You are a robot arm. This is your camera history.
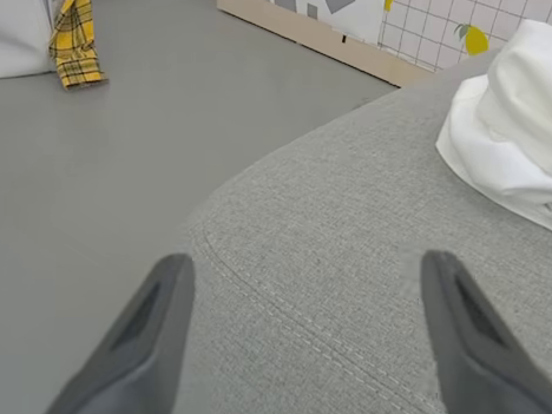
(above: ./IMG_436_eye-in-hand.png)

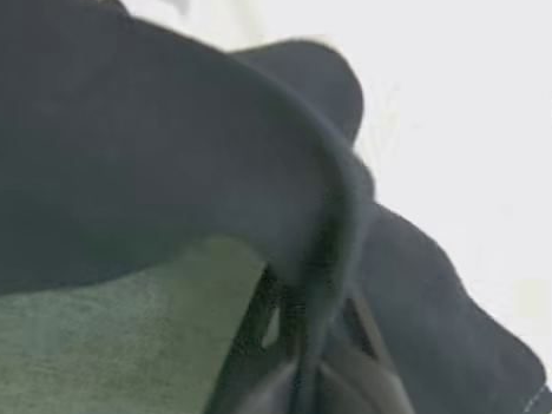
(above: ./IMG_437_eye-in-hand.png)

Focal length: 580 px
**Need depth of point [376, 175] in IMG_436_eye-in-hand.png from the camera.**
around 35.7 cm

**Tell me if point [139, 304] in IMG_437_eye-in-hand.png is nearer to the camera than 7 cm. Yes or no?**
no

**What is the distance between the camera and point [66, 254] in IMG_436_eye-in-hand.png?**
around 80.7 cm

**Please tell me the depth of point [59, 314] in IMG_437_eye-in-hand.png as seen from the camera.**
around 12.0 cm

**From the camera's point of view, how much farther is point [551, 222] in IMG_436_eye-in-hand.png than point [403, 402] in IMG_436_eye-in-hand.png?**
around 5.7 cm

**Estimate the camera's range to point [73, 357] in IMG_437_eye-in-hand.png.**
around 12.0 cm

